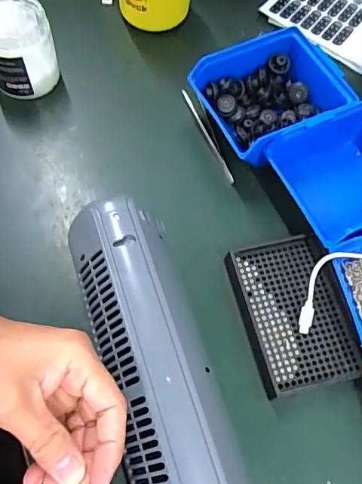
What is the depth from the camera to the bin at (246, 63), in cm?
47.3
